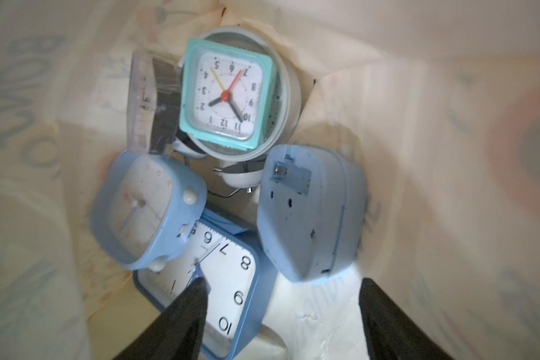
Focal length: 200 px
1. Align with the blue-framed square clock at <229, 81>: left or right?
Left
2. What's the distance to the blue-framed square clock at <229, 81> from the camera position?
About 14.5 cm
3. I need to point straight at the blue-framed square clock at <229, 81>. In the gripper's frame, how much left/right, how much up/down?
Left: 4.1 cm, then up: 8.0 cm
